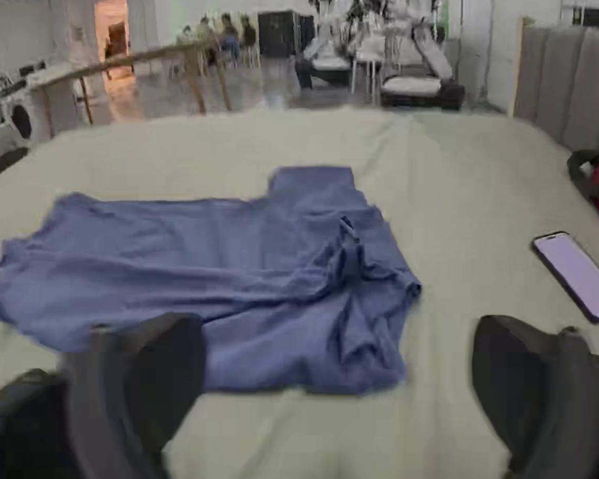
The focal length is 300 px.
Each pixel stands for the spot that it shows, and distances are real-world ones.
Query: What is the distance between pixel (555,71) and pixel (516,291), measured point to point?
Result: 72.7cm.
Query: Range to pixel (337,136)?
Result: 72.1cm.
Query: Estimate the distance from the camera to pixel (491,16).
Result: 196.7cm.
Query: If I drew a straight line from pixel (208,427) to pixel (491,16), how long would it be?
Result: 358.6cm.
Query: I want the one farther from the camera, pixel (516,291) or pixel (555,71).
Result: Pixel (555,71).
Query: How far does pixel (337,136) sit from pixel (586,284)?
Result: 63.4cm.
